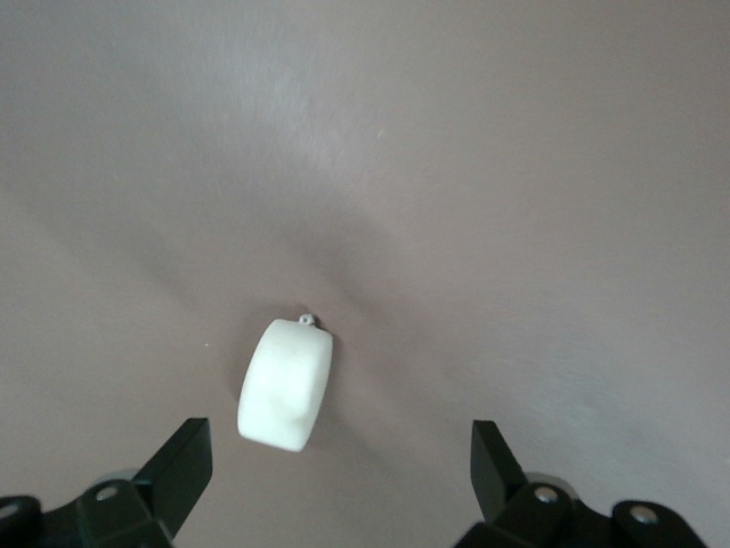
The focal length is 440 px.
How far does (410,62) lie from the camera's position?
22.1 centimetres

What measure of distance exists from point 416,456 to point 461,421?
0.03 meters

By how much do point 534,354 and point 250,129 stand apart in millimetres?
192

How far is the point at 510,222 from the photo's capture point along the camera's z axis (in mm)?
229

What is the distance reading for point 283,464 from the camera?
9.94 inches

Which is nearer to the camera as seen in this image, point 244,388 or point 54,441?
point 244,388

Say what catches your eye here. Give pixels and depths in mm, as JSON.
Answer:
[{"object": "bun", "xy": [286, 383], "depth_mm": 202}]

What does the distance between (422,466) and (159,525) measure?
18.3 centimetres

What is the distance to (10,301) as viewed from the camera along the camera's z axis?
24.9 cm

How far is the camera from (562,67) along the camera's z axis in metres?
0.22

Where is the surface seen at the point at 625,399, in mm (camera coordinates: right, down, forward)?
(139, 65, 237)

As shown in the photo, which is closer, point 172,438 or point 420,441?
point 172,438

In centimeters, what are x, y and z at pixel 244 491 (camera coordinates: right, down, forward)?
(-7.2, 12.4, 25.6)

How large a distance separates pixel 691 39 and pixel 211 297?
0.28m

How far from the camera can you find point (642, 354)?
234mm

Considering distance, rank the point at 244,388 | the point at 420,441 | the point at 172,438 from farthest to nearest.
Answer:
1. the point at 420,441
2. the point at 244,388
3. the point at 172,438

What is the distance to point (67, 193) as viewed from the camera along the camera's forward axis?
0.24m

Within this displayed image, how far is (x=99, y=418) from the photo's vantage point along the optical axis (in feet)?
0.84
